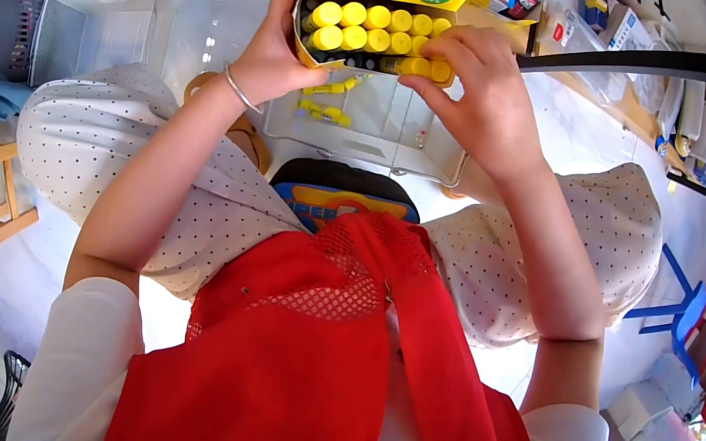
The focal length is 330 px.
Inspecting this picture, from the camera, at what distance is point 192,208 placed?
1.128 ft

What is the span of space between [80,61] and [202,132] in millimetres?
673

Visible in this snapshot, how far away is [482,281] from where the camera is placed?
1.208 ft

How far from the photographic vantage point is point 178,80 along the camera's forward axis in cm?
59.2

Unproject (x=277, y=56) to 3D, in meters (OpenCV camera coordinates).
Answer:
(-0.061, -0.138, 0.247)

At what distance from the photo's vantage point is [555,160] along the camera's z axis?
72.9 centimetres

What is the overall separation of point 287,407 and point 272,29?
0.291m

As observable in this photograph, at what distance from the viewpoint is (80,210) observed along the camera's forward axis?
0.865ft

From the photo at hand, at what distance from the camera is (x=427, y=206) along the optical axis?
26.02 inches

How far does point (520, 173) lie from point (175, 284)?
0.389m

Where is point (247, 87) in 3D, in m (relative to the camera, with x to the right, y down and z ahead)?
(-0.090, -0.116, 0.257)

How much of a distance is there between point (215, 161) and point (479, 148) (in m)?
0.316

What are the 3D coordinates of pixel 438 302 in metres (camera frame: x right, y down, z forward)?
(0.064, 0.061, 0.231)

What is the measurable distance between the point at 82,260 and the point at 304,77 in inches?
11.08

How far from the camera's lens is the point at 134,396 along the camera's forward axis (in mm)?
147

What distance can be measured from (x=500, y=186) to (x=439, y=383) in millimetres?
153

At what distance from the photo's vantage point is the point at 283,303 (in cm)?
27.8

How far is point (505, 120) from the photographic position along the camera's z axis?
20.7 cm
